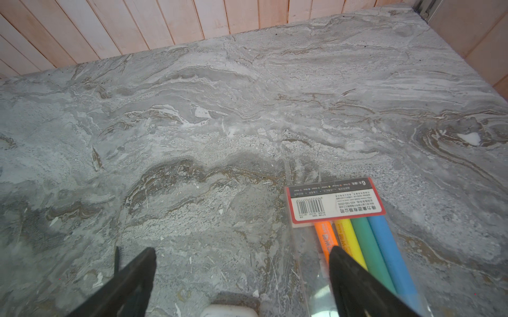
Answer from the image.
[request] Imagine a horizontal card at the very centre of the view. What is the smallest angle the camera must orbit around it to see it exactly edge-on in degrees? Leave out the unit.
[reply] 61
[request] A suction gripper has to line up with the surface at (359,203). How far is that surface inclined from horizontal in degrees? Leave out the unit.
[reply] 1
